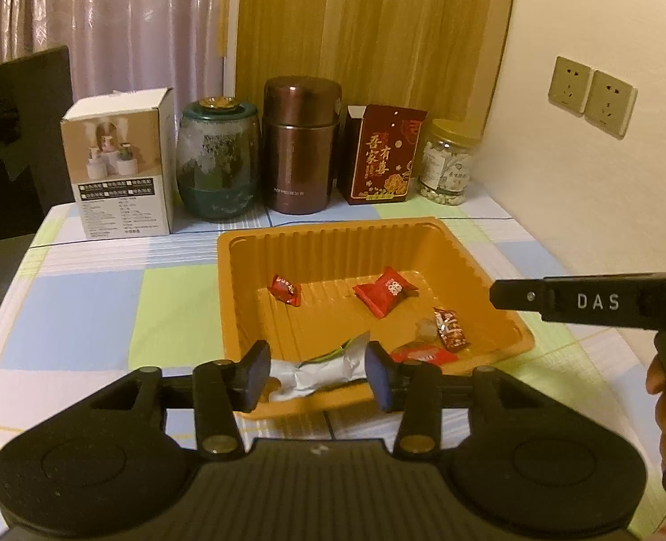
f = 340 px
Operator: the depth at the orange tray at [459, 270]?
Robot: about 36.5 centimetres
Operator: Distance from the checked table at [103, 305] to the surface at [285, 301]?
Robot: about 21.1 centimetres
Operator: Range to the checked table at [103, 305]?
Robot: about 31.1 centimetres
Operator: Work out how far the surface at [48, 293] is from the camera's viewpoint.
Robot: about 30.3 centimetres
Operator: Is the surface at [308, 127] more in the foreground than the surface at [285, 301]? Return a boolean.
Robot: false
